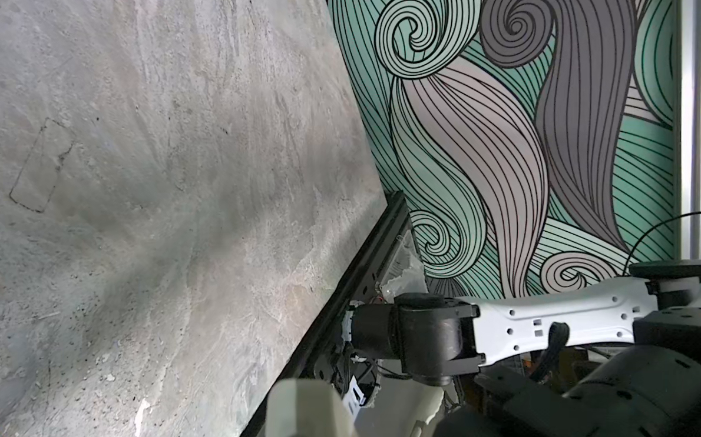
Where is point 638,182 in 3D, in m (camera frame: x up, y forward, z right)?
(0.047, 0.617, 0.412)

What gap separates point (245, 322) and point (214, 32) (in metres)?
0.253

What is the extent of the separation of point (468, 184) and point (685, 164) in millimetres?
275

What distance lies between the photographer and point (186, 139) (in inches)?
12.59

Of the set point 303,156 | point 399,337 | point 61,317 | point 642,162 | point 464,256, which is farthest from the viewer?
point 464,256

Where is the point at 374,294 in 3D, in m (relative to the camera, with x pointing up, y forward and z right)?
(-0.103, 0.568, 0.031)

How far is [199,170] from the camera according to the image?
32.7cm

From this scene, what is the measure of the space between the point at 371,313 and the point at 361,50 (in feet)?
1.358

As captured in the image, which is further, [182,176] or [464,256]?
[464,256]

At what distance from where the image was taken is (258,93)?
1.358 feet

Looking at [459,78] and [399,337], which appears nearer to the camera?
[399,337]

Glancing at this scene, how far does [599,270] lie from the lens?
691mm

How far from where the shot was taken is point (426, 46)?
63.6 centimetres

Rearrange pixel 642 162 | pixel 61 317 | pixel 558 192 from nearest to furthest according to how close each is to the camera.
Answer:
pixel 61 317, pixel 642 162, pixel 558 192

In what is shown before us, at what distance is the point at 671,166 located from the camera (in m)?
0.595

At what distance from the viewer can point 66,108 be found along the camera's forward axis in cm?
24.0

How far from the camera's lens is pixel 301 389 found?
0.262ft

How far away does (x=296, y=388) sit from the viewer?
8.0 centimetres

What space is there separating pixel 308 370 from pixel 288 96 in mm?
288

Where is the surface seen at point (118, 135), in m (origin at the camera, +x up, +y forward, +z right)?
(0.054, 0.267, -0.163)

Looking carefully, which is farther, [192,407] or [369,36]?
[369,36]

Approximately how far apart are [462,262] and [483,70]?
322mm

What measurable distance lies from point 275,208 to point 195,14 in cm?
18.0
